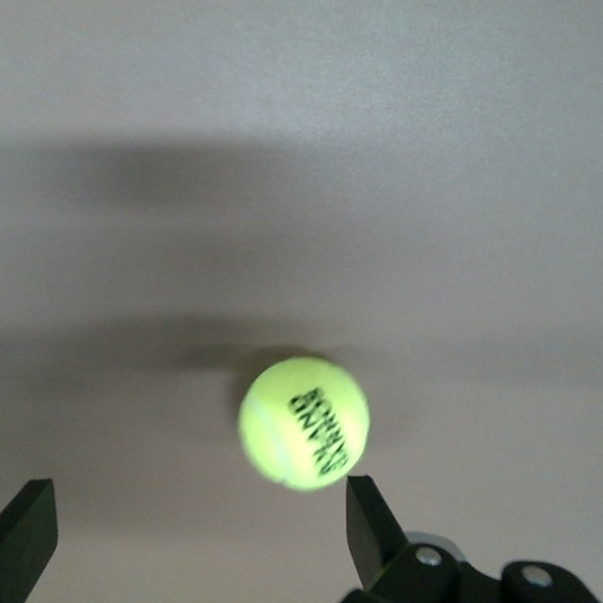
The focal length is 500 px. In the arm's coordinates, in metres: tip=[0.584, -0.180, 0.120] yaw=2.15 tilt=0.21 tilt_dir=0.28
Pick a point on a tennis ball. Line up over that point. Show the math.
Tennis ball: at (303, 412)
Going straight down, the gripper lands at: (226, 341)
Error right in the picture ≈ 0.041 m
Error up in the picture ≈ -0.015 m
Picture right, in the arm's axes = (cos(yaw), sin(yaw)) = (cos(2.15), sin(2.15)) = (-0.547, 0.837)
Picture up, in the arm's axes = (-sin(yaw), cos(yaw)) = (-0.837, -0.547)
Move = error right × picture right + error up × picture up = 0.041 × (-0.547, 0.837) + (-0.015) × (-0.837, -0.547) = (-0.010, 0.043) m
Goal = tip + move = (0.584, -0.180) + (-0.010, 0.043) = (0.574, -0.137) m
Distance to move = √((-0.010)² + 0.043²) = 0.044 m
Lined up already (within 0.02 m)? 0.044 ≥ 0.02, so no
